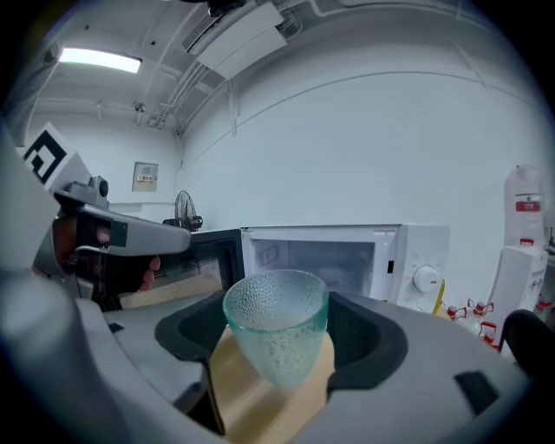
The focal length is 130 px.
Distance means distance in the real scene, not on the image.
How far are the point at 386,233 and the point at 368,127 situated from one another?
2.944ft

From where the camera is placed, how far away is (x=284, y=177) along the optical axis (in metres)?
1.00

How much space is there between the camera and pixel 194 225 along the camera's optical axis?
1.42 m

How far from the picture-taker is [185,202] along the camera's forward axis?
1276 mm

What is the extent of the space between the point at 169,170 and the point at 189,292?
2.92 m

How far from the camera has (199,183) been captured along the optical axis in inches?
68.74

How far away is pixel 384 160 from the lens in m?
0.62

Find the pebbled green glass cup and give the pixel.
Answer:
[276,321]

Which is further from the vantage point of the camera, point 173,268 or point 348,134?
point 348,134

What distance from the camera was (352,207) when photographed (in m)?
0.75

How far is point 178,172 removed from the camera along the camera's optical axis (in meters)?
2.18

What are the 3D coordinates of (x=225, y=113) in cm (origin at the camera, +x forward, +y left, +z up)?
(139.2, 71.2, 154.4)

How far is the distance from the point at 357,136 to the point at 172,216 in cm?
300.3

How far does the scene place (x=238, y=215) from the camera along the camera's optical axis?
4.301 ft

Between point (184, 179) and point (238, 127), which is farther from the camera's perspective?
point (184, 179)

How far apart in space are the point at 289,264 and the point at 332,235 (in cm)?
36.6

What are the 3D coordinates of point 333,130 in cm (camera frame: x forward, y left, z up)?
(76.2, -39.6, 67.5)

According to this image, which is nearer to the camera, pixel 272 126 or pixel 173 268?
pixel 173 268
